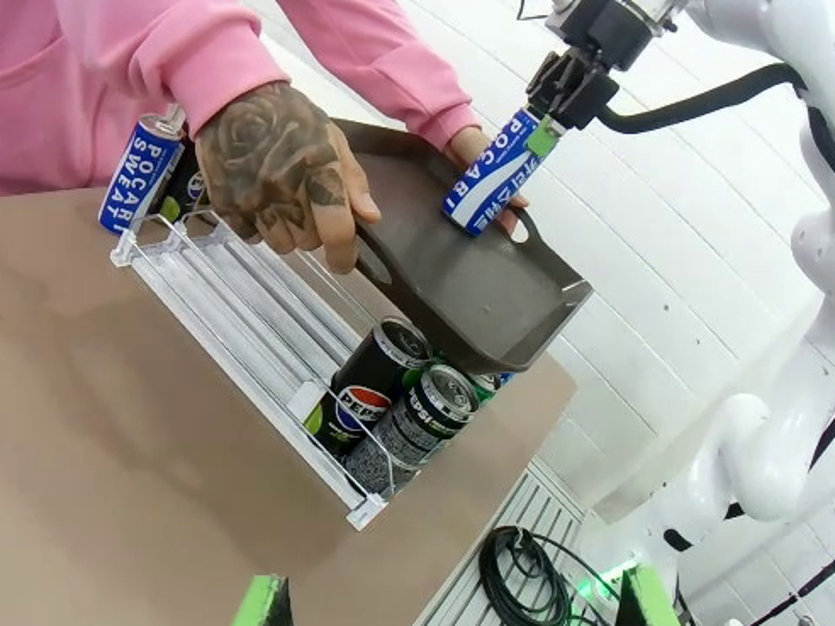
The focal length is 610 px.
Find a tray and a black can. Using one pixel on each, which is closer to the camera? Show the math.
Tray: at (491, 297), depth ≈ 56.0 cm
Black can: at (392, 353), depth ≈ 49.9 cm
Comparison: 49.9 < 56.0
Closer to the camera: black can
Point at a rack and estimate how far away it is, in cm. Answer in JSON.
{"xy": [280, 340], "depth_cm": 65.7}
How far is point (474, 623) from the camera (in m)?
0.754
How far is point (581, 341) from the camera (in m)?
1.947
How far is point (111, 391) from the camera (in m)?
0.487
